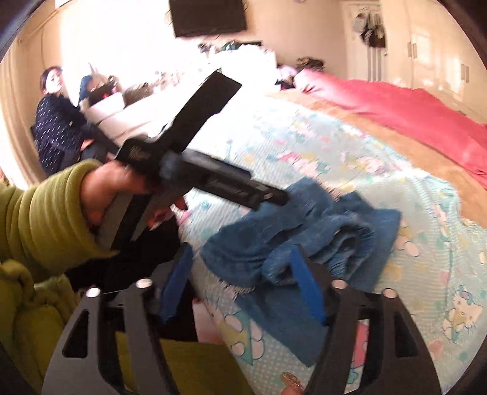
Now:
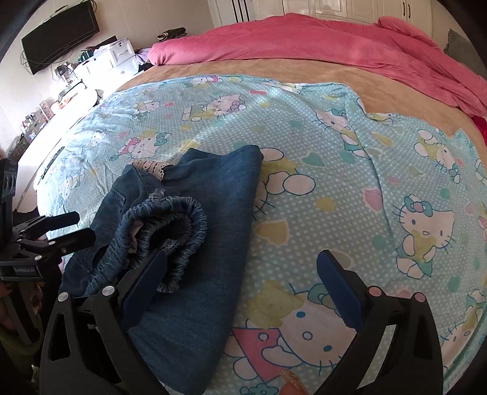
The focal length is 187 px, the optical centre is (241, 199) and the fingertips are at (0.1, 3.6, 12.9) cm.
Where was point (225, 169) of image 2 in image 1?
[379, 219]
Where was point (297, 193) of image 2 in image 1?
[409, 254]
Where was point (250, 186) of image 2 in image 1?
[394, 237]
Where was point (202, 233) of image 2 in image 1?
[370, 253]
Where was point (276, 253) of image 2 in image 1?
[391, 284]
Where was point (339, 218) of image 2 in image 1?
[424, 279]
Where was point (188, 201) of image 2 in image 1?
[370, 230]
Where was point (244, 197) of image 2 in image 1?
[391, 242]
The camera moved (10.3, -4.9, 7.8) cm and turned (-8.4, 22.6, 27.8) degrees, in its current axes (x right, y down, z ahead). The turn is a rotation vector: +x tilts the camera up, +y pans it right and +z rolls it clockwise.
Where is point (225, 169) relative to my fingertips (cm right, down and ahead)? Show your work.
In image 1: (379, 219)
Lens distortion: too large to triangulate
Depth by eye ≈ 18.6 cm
Right of the camera = (x - centre x) * depth / focal length = (225 - 241) * 18.6 / 187 = -1.6 cm
Down from the camera = (y - centre y) * depth / focal length = (169 - 199) * 18.6 / 187 = -3.0 cm
From the fingertips = (right, down, depth) - fingertips = (-1.6, -3.0, 18.6) - (0.1, 3.6, 12.9) = (-1.7, -6.6, 5.7) cm
Would closing now pinch that exact spot? no
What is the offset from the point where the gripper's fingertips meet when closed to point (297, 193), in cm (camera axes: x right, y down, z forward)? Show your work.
In image 1: (409, 254)
Lens distortion: too large to triangulate
Depth by eye ≈ 18.3 cm
Right of the camera ≈ 5.7 cm
Down from the camera ≈ -0.6 cm
From the fingertips = (right, down, depth) - fingertips = (5.7, -0.6, 18.3) - (0.1, 3.6, 12.9) = (5.6, -4.2, 5.4) cm
Would closing now pinch that exact spot? no
